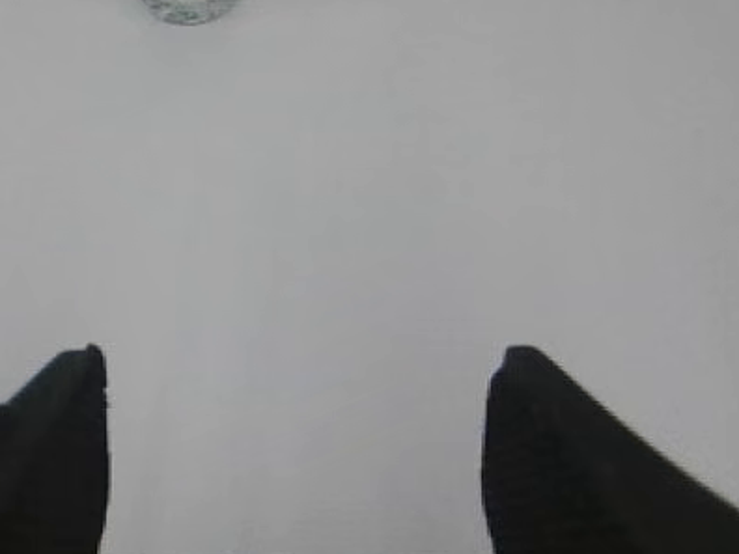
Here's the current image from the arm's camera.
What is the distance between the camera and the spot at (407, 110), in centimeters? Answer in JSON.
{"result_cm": 43.7}
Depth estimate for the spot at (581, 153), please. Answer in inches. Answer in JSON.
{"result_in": 16.8}
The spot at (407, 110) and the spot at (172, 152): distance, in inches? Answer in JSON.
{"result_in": 4.5}
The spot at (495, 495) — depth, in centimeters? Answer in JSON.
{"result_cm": 11.8}
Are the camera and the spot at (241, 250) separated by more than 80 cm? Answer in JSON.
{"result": false}
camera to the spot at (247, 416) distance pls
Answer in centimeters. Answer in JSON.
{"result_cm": 35.4}
